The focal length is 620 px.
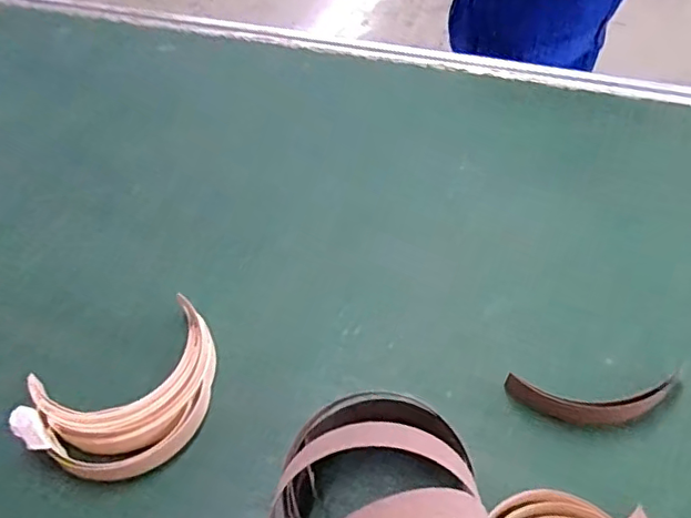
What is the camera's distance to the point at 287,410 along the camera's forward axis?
1.806ft

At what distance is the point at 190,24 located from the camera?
101.8cm

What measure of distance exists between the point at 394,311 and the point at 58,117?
54.7 cm

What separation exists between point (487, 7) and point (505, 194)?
458 millimetres

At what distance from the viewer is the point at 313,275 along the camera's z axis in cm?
66.9

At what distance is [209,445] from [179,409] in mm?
41

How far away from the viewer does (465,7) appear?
109.8 cm

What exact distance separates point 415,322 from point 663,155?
37.0 cm

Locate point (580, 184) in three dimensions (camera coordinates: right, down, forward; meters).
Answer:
(0.278, -0.088, 0.721)

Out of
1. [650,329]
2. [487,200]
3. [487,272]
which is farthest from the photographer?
[487,200]

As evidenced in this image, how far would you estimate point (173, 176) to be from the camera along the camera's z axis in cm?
76.2

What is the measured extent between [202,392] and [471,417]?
9.24 inches

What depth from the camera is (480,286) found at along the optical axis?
0.627 m

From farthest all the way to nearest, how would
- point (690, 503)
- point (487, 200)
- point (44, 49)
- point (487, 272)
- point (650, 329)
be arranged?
point (44, 49) > point (487, 200) > point (487, 272) > point (650, 329) > point (690, 503)

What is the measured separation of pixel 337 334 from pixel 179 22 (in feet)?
2.158

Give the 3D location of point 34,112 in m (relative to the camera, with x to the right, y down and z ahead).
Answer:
(-0.413, -0.195, 0.845)

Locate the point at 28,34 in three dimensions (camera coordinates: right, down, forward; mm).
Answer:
(-518, -367, 1038)

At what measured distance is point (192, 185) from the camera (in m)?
0.748

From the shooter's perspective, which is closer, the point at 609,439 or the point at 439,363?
the point at 609,439

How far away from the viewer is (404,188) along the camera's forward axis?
0.732m

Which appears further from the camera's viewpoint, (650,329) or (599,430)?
(650,329)

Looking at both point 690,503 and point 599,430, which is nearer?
point 690,503

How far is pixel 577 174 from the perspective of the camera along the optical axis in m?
0.727
